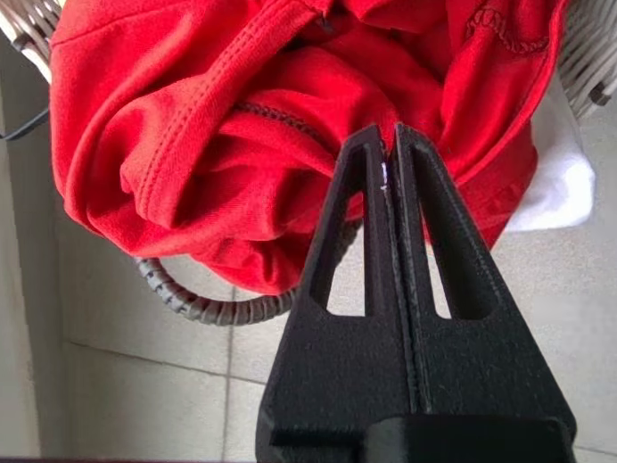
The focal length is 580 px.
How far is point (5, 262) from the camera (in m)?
0.659
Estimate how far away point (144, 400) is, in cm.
86.1
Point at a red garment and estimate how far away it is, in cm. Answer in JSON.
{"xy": [227, 70], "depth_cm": 19.4}
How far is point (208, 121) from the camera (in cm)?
19.4
